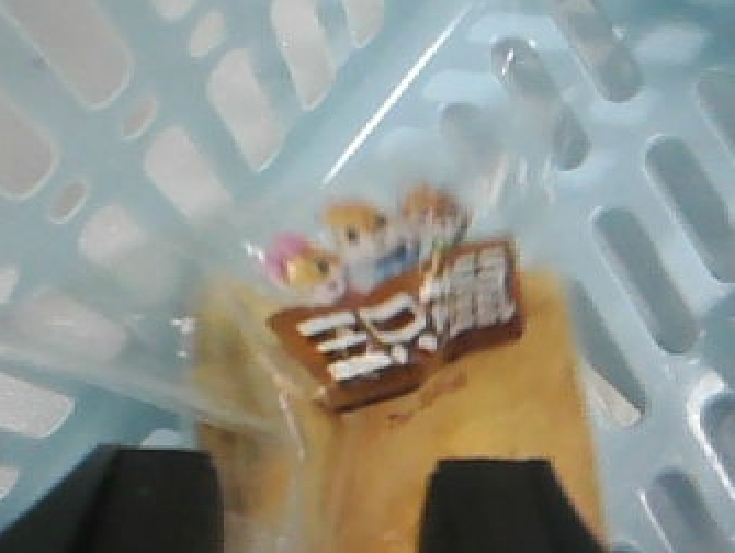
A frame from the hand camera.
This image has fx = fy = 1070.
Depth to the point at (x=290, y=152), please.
258 mm
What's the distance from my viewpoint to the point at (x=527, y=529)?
100 mm
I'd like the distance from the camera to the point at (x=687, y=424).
255 mm
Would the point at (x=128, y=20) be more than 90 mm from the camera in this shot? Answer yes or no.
Yes
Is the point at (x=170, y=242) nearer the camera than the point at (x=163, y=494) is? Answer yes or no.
No
